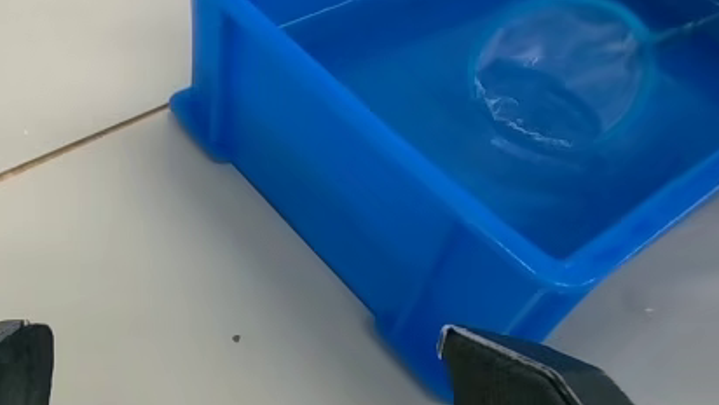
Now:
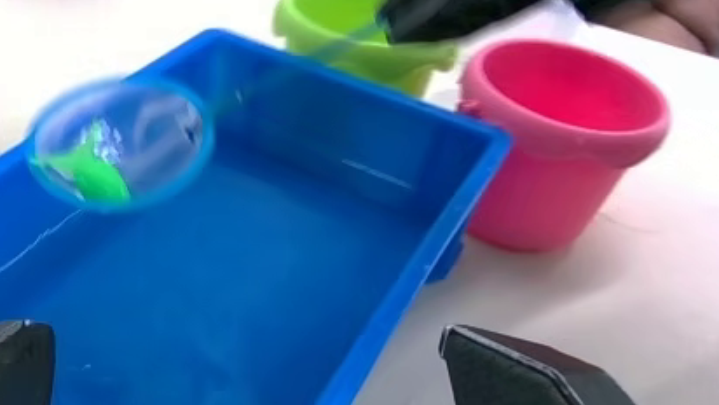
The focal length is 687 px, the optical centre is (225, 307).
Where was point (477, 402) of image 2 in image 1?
on the gripper
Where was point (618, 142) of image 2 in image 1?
out of view
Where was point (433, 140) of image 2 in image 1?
out of view
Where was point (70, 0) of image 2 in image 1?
out of view
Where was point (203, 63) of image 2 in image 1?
out of view
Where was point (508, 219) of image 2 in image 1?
out of view
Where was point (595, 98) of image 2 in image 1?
out of view
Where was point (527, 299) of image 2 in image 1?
out of view
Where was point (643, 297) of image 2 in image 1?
out of view
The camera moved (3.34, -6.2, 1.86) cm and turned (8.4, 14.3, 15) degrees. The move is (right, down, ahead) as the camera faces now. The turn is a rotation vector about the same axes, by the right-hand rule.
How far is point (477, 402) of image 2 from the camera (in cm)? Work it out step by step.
Same point in image 1: it moves with the camera, so can't triangulate
Depth ≈ 9.0 cm
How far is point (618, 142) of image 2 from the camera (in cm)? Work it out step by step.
Same point in image 1: out of view, so can't triangulate
Depth ≈ 30.3 cm
